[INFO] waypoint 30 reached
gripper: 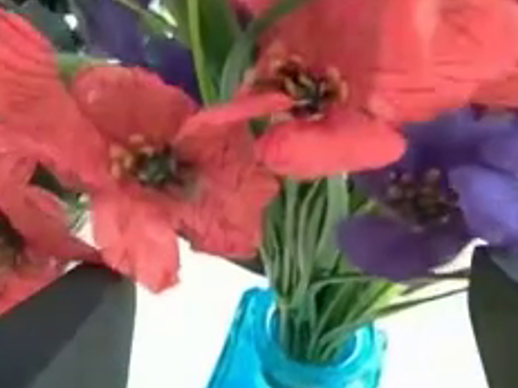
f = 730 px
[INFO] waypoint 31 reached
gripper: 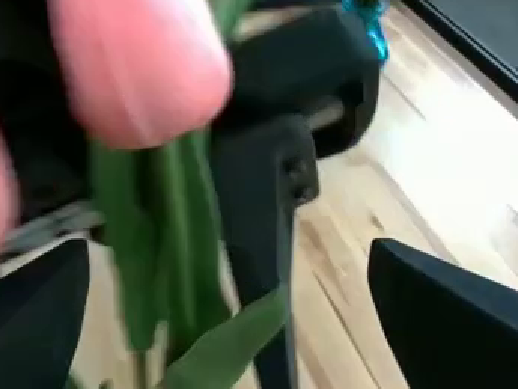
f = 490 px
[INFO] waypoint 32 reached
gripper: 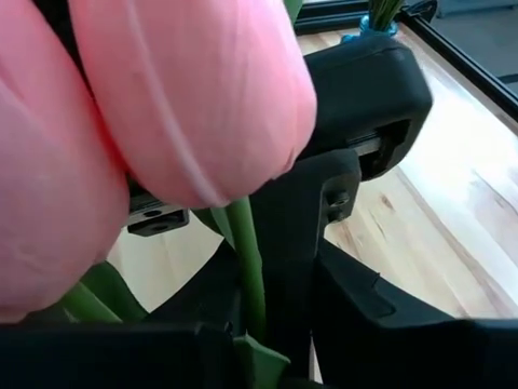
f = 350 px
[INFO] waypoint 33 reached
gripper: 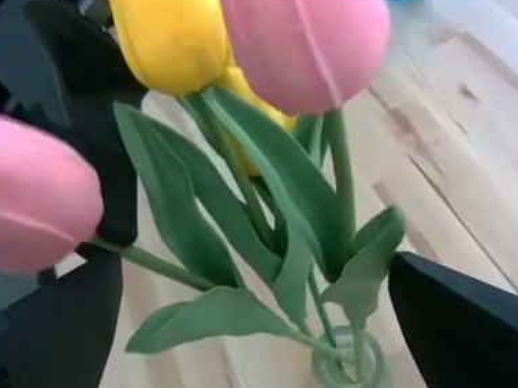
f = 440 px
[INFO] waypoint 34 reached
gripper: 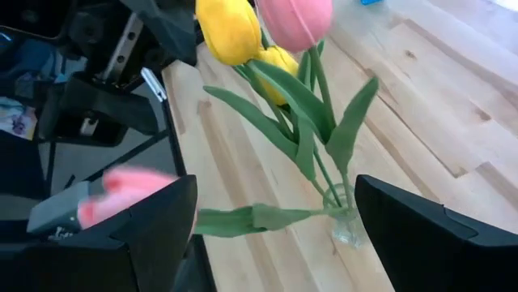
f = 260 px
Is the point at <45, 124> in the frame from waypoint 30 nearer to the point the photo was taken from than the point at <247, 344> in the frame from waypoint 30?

Yes

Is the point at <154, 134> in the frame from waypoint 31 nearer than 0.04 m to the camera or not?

No

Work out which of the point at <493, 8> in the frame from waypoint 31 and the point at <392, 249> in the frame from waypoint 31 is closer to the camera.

The point at <392, 249> in the frame from waypoint 31

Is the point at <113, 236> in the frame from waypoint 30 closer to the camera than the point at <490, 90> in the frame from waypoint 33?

Yes

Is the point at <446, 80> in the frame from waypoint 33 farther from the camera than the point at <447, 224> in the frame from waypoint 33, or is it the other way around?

The point at <446, 80> in the frame from waypoint 33

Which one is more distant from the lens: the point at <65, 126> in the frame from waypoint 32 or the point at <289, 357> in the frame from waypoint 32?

The point at <289, 357> in the frame from waypoint 32

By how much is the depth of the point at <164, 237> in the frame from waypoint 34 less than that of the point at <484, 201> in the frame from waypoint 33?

0.309 m

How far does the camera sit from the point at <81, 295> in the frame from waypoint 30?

About 0.086 m

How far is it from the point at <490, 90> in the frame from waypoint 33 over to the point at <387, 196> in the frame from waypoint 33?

About 0.147 m

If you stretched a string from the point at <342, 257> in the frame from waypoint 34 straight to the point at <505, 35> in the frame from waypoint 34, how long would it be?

About 0.397 m

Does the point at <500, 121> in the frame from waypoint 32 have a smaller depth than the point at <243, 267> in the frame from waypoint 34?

No

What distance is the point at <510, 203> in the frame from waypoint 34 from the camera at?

About 0.298 m

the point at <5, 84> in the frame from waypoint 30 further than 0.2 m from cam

No

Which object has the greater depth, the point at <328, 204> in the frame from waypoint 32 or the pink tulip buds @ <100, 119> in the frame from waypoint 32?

The point at <328, 204> in the frame from waypoint 32

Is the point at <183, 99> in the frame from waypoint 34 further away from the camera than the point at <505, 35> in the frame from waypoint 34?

Yes

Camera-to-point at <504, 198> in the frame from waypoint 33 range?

About 0.383 m

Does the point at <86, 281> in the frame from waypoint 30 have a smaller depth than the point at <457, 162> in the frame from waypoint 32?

Yes

